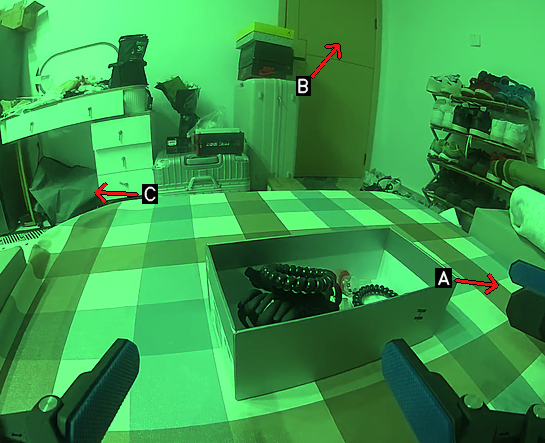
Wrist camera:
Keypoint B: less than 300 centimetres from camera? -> yes
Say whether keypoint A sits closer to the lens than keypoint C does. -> yes
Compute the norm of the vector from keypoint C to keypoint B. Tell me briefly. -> The direct distance between keypoint C and keypoint B works out to 205.4 centimetres.
